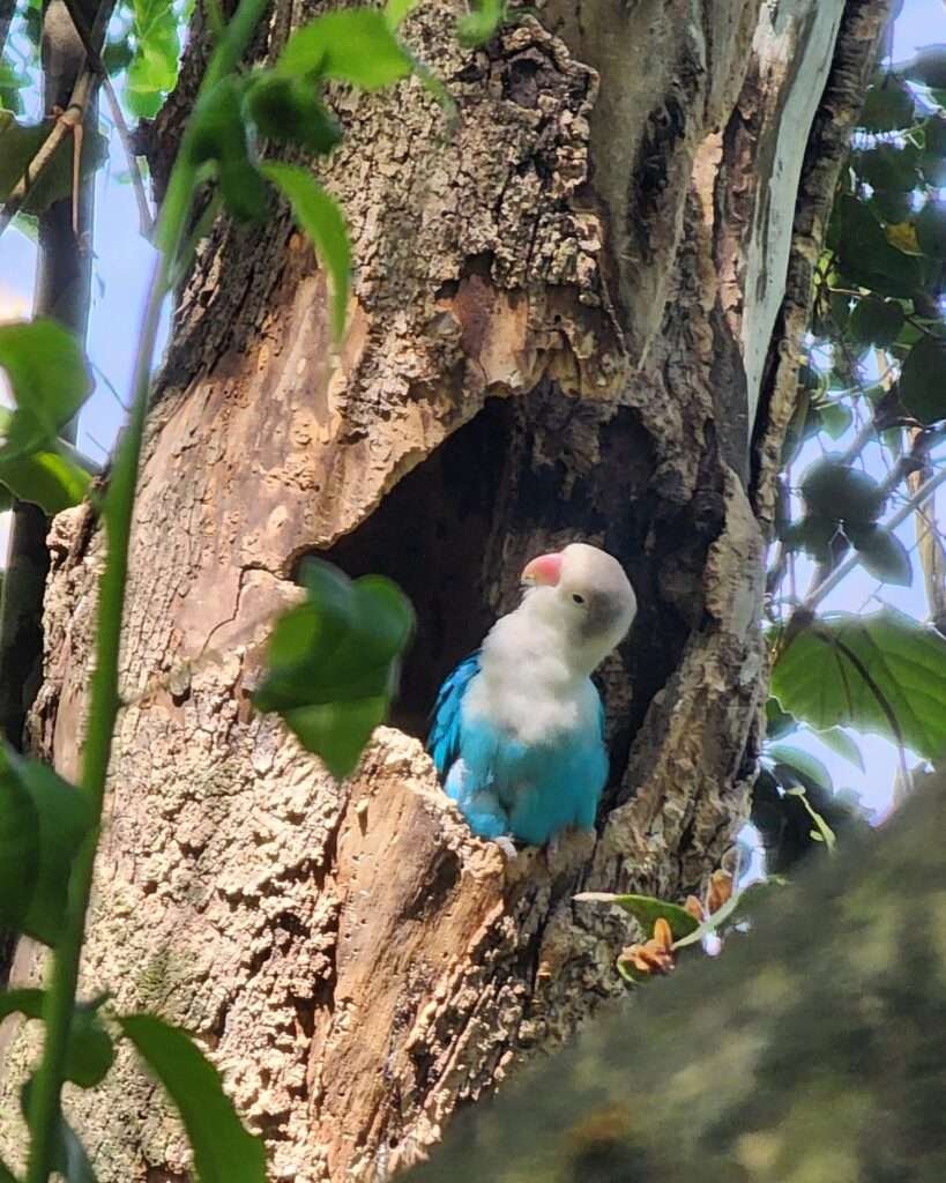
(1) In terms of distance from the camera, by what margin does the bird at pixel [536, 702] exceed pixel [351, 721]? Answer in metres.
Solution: 0.370 metres
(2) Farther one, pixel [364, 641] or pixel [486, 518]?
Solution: pixel [486, 518]
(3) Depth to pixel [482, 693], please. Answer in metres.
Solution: 0.741 metres
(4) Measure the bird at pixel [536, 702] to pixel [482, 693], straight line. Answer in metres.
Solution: 0.025 metres
